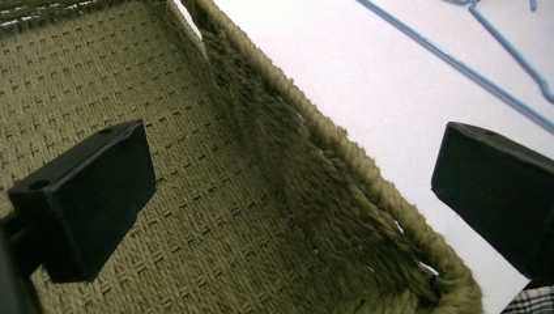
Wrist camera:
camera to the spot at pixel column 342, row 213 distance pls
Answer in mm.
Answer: Around 107mm
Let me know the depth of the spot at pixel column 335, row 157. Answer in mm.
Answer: Around 89mm
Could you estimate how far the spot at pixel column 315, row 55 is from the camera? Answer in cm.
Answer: Around 28.4cm
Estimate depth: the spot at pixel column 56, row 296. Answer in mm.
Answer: Around 164mm
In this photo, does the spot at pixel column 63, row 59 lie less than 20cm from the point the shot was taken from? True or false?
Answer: False
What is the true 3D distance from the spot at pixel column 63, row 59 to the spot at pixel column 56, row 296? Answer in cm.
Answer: Around 21.1cm
